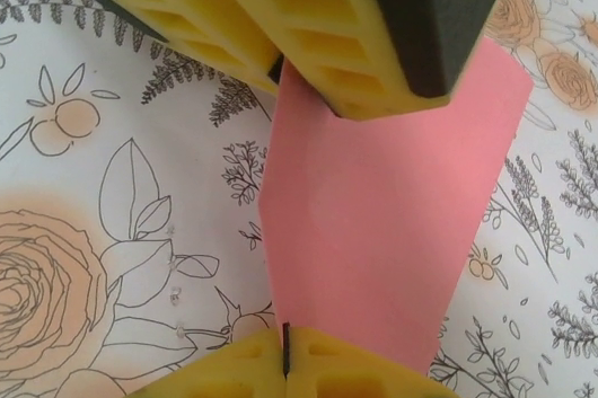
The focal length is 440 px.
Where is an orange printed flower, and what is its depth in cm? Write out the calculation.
Pixel: (14, 312)
Edge pixels: (16, 212), (16, 394)
Apparent span = 394 - 212 = 182 px
Physical span ≈ 3.7 cm
Depth = focal length * physical span / apparent span = 440 * 3.7 / 182 = 8.9 cm
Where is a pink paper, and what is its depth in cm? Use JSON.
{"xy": [372, 205], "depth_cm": 11.9}
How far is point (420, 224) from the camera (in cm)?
12.5
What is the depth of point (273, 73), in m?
0.083
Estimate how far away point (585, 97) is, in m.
0.176
